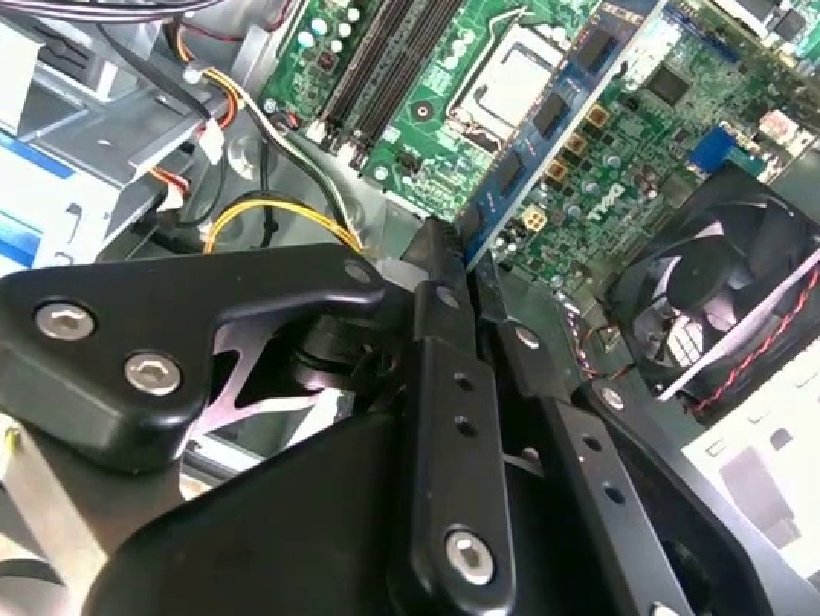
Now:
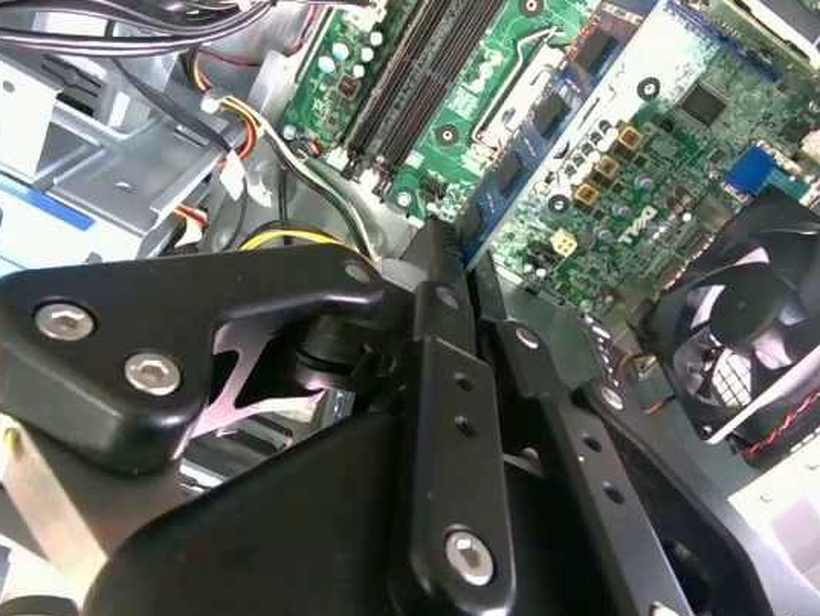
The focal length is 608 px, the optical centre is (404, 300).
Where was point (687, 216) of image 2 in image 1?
[653, 193]
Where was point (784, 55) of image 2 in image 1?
[736, 34]
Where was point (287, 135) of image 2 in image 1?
[268, 108]
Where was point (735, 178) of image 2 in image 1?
[698, 157]
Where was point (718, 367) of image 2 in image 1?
[674, 333]
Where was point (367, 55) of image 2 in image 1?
[344, 31]
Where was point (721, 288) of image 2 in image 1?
[679, 258]
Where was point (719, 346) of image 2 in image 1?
[678, 314]
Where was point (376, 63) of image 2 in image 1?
[354, 39]
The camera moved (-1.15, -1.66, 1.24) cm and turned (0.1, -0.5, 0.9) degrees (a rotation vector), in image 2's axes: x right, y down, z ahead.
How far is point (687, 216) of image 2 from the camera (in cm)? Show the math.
Same point in image 1: (653, 193)
Lens distortion: small
Without the rotation = (653, 193) rotated by (-0.1, 0.5, -0.9) degrees = (657, 190)
Parallax in x = 657 - 687 = -30 px
Pixels from centre = 657 - 404 = 253 px
Depth = (focal length * move right - pixels from centre * move ahead) / parallax = (608 * (-1.15) - 253 * 1.24) / (-30) = (-699.2 - 313.72) / (-30) = -1012.92 / (-30) = 33.8 cm
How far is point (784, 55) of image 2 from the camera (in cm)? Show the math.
Same point in image 1: (736, 34)
Lens distortion: small
Without the rotation = (736, 34) rotated by (-0.1, 0.5, -0.9) degrees = (738, 29)
Parallax in x = 738 - 784 = -46 px
Pixels from centre = 738 - 404 = 334 px
Depth = (focal length * move right - pixels from centre * move ahead) / parallax = (608 * (-1.15) - 334 * 1.24) / (-46) = (-699.2 - 414.16) / (-46) = -1113.36 / (-46) = 24.2 cm
